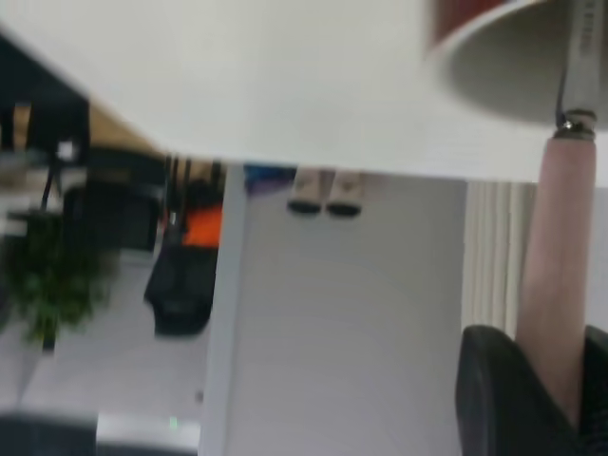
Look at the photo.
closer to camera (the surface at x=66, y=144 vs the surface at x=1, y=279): The surface at x=66, y=144
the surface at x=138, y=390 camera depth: 4.74 m
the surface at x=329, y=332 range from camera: 1.52 m
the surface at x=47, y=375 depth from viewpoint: 4.83 m
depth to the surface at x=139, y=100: 0.47 m
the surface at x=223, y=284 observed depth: 1.56 m
